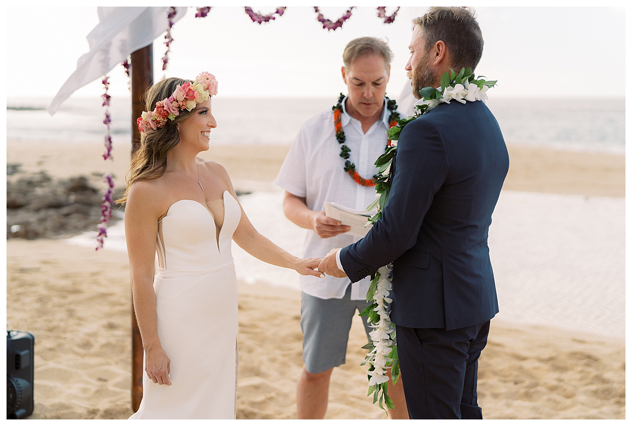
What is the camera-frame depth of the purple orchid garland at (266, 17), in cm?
279.9
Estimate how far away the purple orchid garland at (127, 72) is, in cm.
292.6
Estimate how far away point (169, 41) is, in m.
2.801
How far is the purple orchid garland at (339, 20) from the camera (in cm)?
293.0
